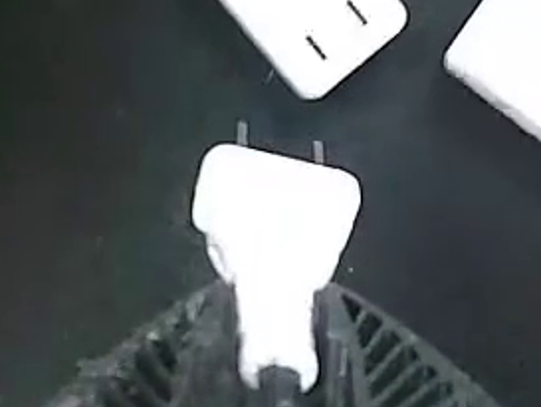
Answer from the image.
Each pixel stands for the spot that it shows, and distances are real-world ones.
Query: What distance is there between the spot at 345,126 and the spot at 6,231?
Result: Roughly 8.5 centimetres in a straight line.
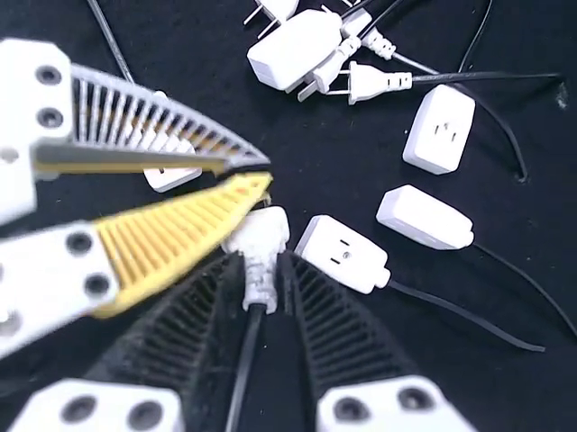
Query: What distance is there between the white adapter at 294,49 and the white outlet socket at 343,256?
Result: Roughly 11.8 centimetres in a straight line.
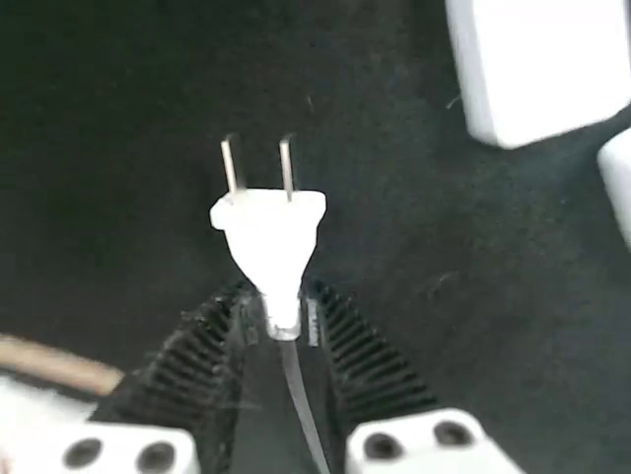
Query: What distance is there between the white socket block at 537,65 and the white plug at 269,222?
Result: Roughly 6.7 centimetres in a straight line.
